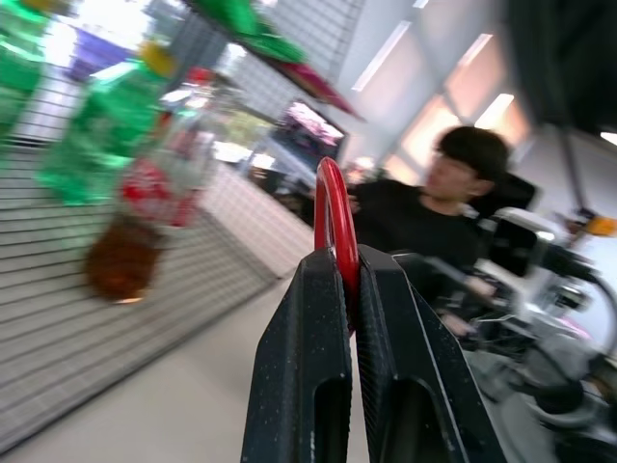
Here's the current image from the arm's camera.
Between the surface at 438,271 and the surface at 260,258, the distance is 24 cm.
The depth of the surface at 388,329 is 6 cm.
In the comparison between the surface at 148,94 and the surface at 590,282, the closer to the camera is the surface at 590,282.
Between the surface at 26,277 and the surface at 535,306, the object deeper in the scene is the surface at 535,306.
With the surface at 438,271 set to zero depth, the surface at 260,258 sits at 19 cm.
The distance of the surface at 535,306 from the surface at 26,277 is about 35 cm.
